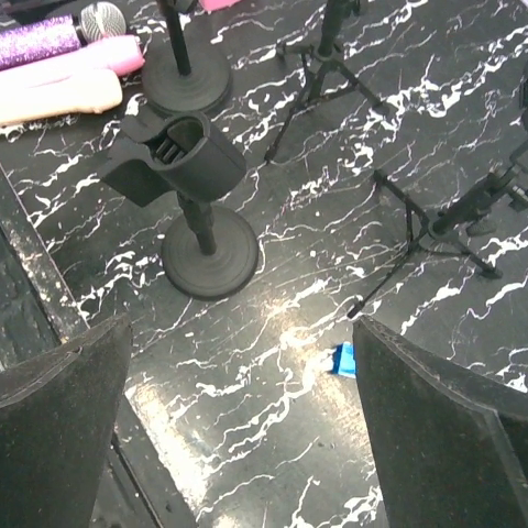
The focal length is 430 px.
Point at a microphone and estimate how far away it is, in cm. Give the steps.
Pixel: (52, 37)
Endpoints: (23, 26), (33, 61)
Size in the image = sqrt((33 - 23)^2 + (61 - 26)^2) = 36 px
Actual size ≈ 4.2 cm
Depth = focal length * actual size / size in the image = 430 * 4.2 / 36 = 50.2 cm
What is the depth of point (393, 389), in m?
0.11
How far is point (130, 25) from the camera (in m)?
0.57
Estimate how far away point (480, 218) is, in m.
0.34
